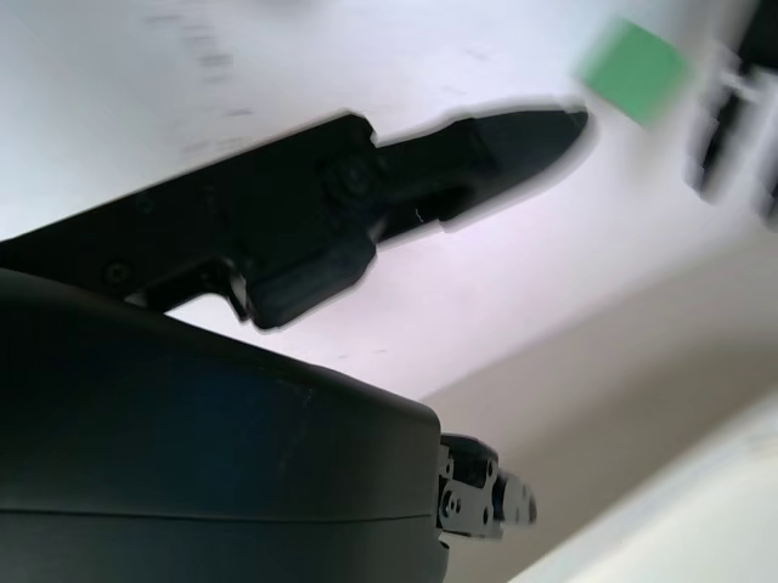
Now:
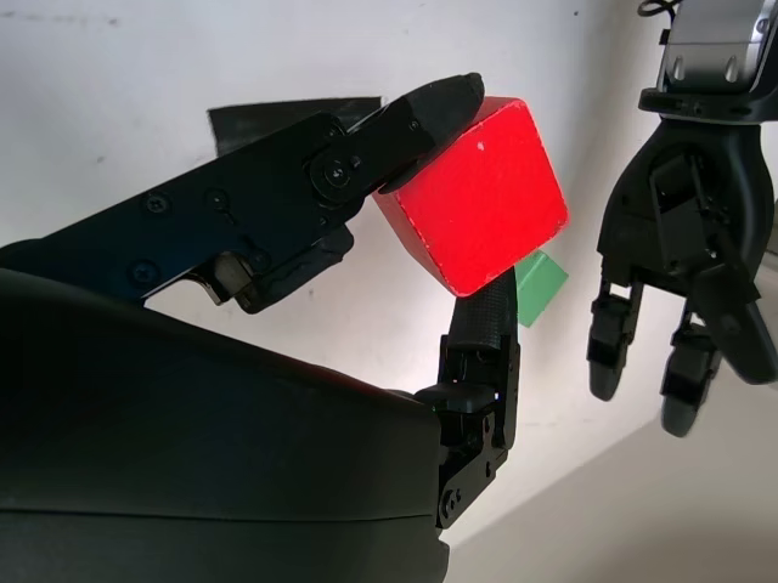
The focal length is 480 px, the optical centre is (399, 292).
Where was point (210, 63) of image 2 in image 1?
out of view
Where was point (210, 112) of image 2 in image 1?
out of view
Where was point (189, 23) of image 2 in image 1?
out of view
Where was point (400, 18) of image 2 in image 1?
out of view
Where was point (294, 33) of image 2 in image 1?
out of view
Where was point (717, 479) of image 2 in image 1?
out of view
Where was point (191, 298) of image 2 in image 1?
[356, 94]
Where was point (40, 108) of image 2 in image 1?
out of view
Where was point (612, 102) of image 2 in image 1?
out of view
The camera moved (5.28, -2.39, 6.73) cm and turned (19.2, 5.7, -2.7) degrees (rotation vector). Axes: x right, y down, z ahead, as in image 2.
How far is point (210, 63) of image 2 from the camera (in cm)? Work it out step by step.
In image 1: out of view, so can't triangulate
Depth ≈ 19.2 cm
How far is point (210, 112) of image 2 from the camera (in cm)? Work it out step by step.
In image 1: out of view, so can't triangulate
Depth ≈ 20.1 cm
